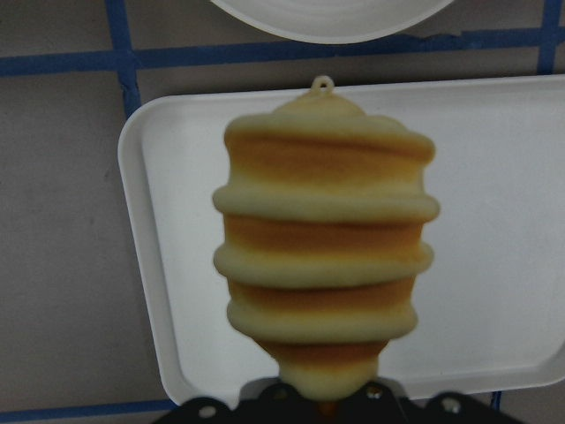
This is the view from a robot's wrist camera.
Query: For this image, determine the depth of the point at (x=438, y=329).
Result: 29.0 cm
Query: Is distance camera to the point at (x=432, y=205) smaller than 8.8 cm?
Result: no
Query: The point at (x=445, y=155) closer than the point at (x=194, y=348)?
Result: yes
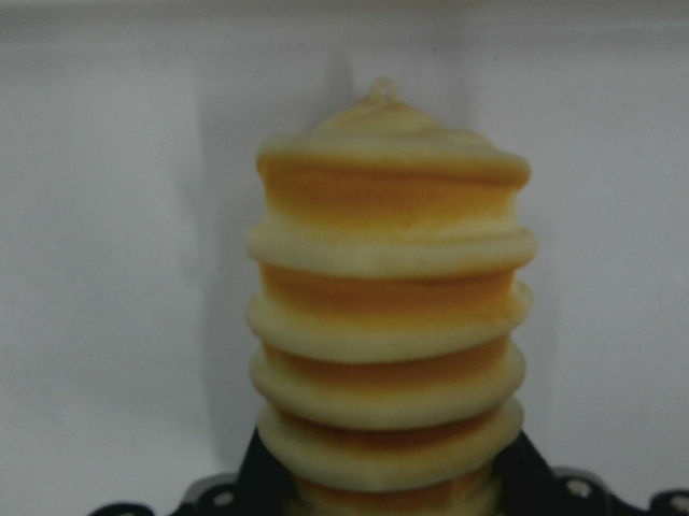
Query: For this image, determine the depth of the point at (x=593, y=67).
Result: 12.2 cm
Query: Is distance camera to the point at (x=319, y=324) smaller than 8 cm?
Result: no
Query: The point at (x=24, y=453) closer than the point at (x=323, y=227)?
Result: no
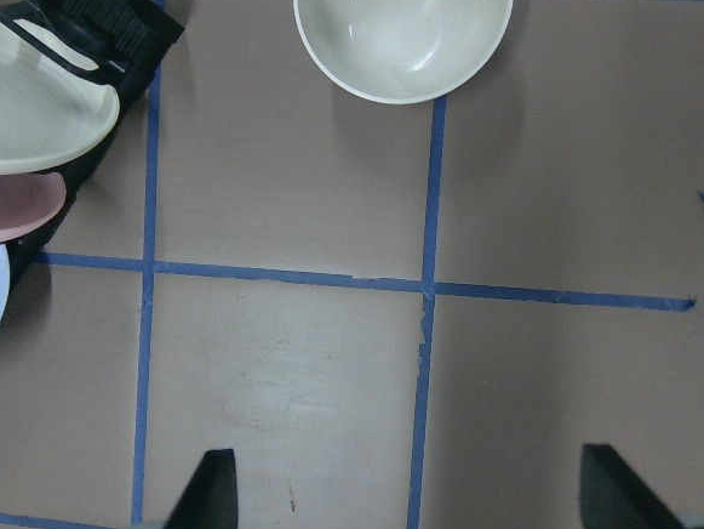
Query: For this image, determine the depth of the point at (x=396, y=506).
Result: 47.3 cm
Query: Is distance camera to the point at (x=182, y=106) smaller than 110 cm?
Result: yes
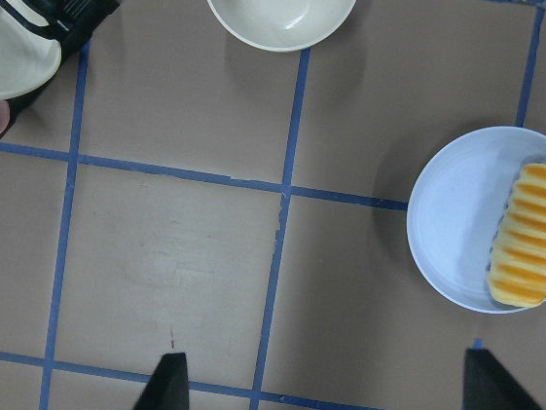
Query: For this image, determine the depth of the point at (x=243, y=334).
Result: 51.7 cm
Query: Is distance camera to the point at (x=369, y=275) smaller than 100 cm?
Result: yes
